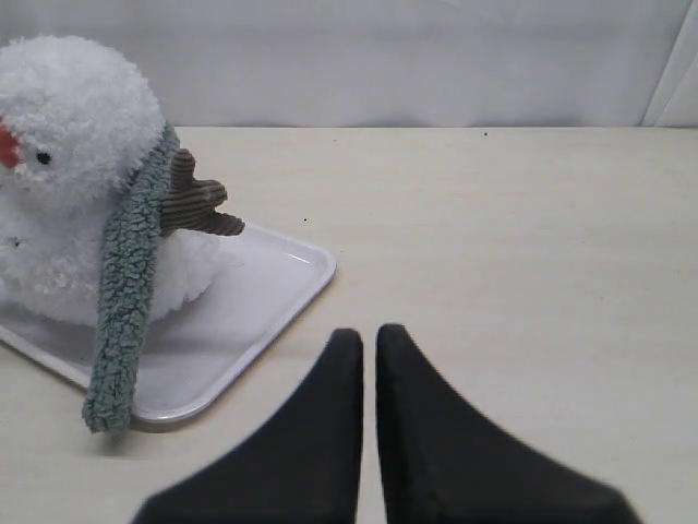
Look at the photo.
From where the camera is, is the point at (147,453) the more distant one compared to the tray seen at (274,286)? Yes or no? No
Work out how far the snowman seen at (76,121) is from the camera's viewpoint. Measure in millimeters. About 288 millimeters
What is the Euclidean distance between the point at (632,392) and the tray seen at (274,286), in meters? About 0.259 meters
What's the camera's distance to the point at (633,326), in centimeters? About 39.2 centimeters
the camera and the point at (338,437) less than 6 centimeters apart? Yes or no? No
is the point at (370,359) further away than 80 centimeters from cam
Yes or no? No
